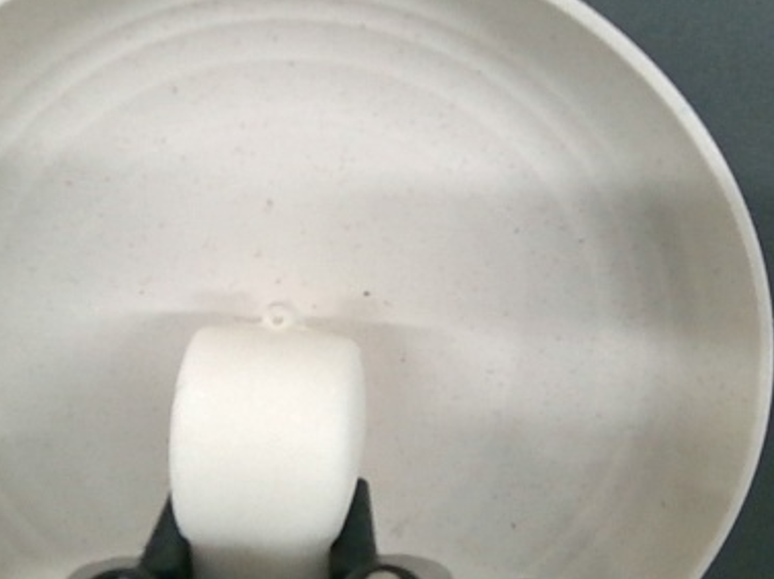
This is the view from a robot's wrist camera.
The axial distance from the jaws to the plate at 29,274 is 2.0 centimetres.
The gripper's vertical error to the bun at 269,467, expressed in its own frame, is 3.0 centimetres up.
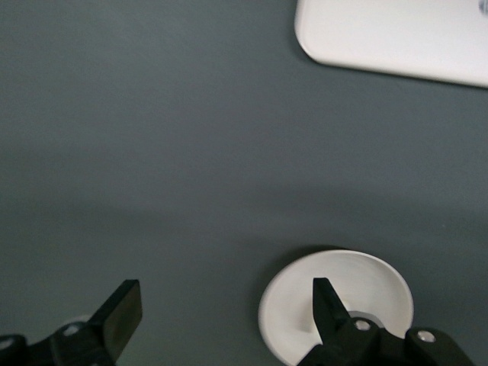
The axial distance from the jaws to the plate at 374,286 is 22.9 centimetres.
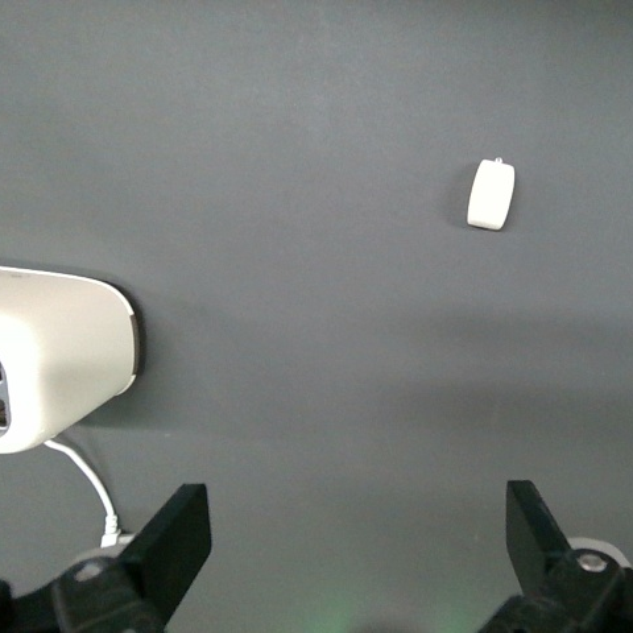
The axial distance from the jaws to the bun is 33.5 centimetres.
